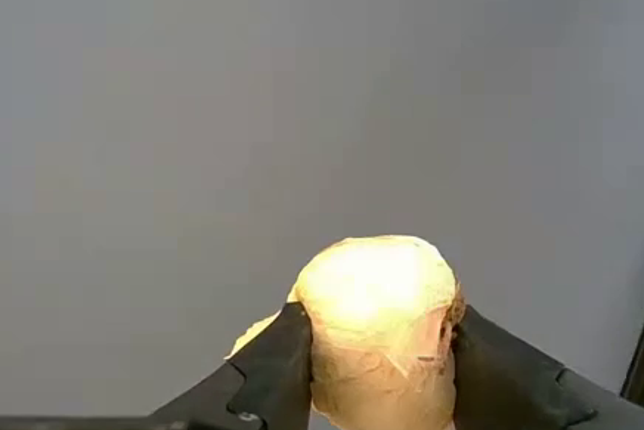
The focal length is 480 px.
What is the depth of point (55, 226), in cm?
20.3
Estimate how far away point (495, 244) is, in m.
0.244
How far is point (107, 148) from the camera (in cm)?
20.7
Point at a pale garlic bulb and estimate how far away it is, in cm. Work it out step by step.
Location: (380, 339)
Edge pixels: (312, 360), (457, 324)
Apparent size = sqrt((457 - 312)**2 + (360 - 324)**2) = 149 px
True size ~ 2.8 cm
Depth = focal length * true size / apparent size = 480 * 2.8 / 149 = 9.0 cm
